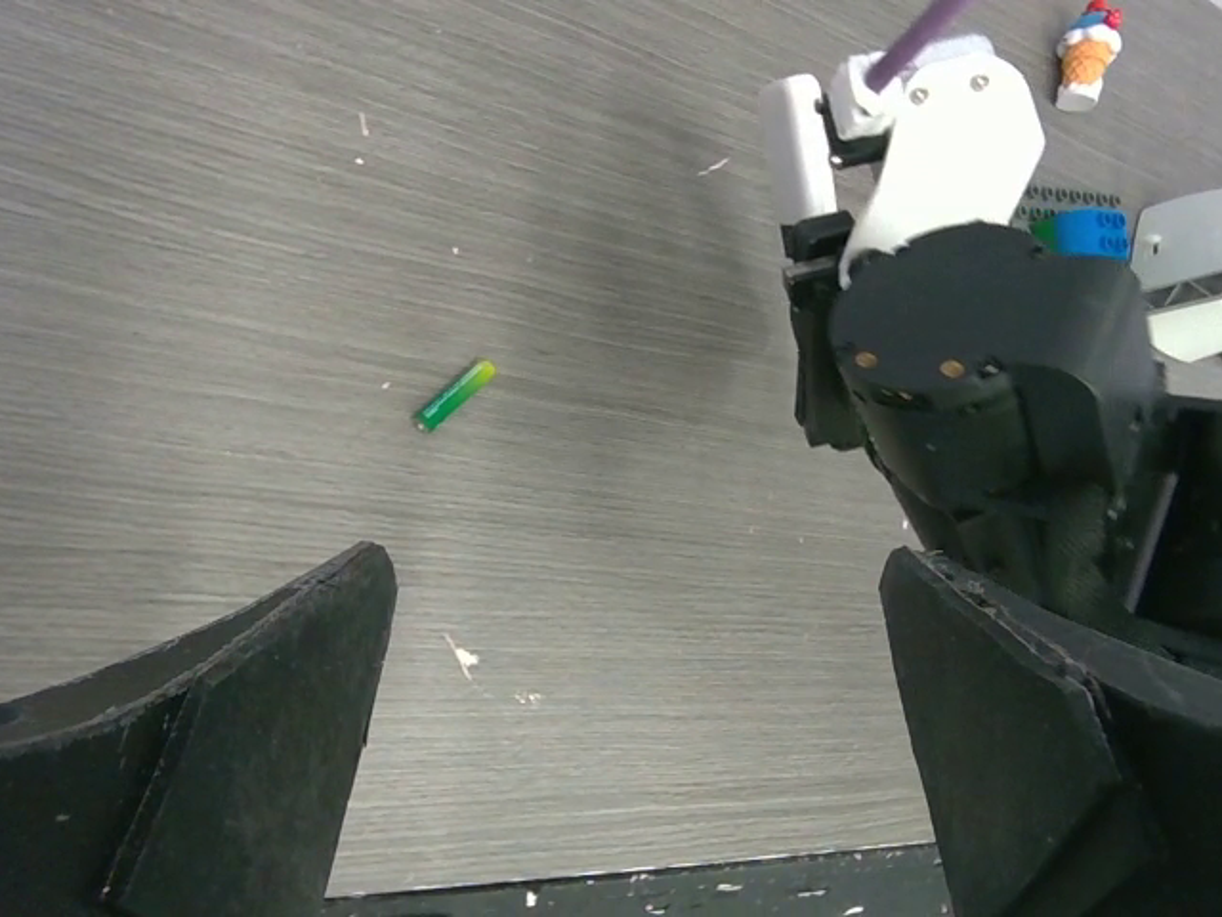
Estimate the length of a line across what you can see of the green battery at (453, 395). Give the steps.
Real span ≈ 4.5 cm
Opposite edges: (418, 428), (491, 363)
Apparent span = √((491 - 418)² + (428 - 363)²) = 98 px
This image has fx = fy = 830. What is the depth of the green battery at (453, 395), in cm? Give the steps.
Distance = focal length × real span / apparent span = 830 × 4.5 / 98 = 38.1 cm
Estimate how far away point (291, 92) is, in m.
0.357
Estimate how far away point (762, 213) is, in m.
0.475
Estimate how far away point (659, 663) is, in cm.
42.1
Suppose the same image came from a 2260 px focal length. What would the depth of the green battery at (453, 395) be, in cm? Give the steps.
Distance = focal length × real span / apparent span = 2260 × 4.5 / 98 = 103.8 cm
